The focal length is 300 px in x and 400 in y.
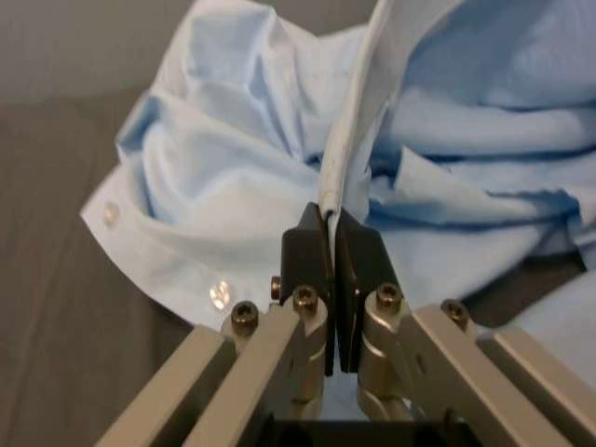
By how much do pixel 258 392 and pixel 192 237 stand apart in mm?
126

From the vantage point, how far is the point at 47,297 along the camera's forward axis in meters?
0.188

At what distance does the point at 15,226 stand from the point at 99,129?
0.103 meters

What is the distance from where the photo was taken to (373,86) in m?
0.158

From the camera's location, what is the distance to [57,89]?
357mm

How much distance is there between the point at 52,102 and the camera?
1.106ft

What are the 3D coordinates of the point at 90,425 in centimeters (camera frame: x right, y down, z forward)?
(-10.2, 7.4, 14.8)

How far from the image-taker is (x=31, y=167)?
0.859 feet

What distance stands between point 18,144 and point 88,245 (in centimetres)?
14.9

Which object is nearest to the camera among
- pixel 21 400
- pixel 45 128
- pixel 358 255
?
pixel 358 255

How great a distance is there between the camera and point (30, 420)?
0.150m

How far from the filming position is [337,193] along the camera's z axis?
136mm

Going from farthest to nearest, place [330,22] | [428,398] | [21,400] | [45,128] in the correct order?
[330,22] → [45,128] → [21,400] → [428,398]

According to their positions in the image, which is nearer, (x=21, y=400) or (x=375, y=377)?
(x=375, y=377)

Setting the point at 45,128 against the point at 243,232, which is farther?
the point at 45,128

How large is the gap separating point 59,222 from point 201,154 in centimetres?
12.3

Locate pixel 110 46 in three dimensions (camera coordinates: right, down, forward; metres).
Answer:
(-0.220, -0.160, 0.355)

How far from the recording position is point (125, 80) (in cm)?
37.1

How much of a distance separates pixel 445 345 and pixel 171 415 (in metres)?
0.062

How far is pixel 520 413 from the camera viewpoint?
0.057 metres

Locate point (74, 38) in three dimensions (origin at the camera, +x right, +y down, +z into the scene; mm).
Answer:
(-254, -161, 343)

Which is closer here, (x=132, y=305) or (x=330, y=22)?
(x=132, y=305)
